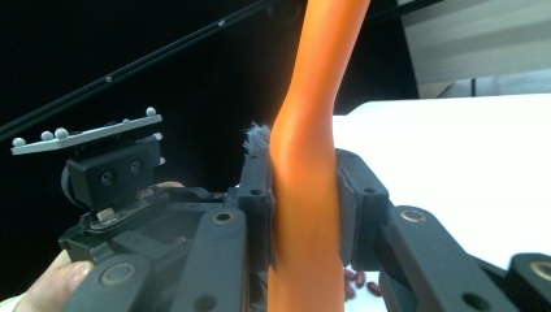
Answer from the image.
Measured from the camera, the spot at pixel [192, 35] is 43.8 inches away.
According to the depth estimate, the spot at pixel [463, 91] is 66.7 inches from the camera.
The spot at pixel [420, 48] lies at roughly 56.5 inches from the camera.
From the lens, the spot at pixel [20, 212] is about 35.2 inches away.
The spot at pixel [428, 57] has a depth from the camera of 56.5 inches.
